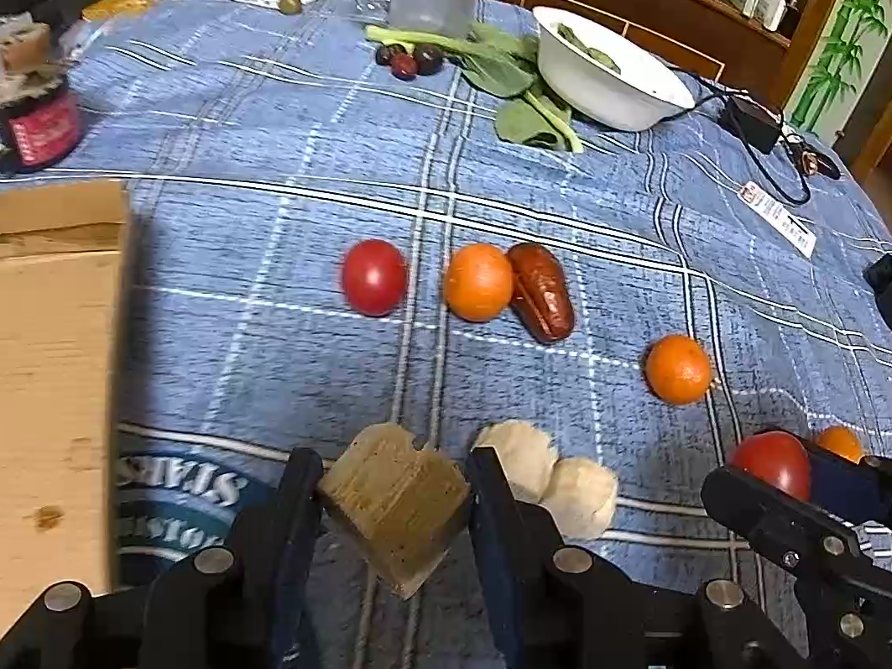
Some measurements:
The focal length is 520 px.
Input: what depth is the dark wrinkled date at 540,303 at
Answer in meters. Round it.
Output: 0.22 m
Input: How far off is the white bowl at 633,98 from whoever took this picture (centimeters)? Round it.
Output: 32 cm
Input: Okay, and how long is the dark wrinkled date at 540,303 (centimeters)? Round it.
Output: 5 cm
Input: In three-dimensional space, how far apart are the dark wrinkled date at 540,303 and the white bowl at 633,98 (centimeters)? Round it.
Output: 22 cm
